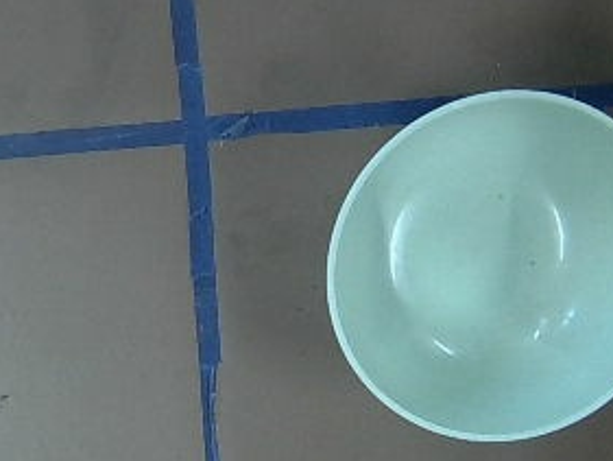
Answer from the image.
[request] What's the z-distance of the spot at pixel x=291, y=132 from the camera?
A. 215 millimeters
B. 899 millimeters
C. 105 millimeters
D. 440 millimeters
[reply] D.
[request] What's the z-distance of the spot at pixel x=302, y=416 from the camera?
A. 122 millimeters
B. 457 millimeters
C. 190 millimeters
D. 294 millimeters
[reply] B.
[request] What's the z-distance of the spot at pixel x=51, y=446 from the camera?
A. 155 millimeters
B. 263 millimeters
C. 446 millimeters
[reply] C.
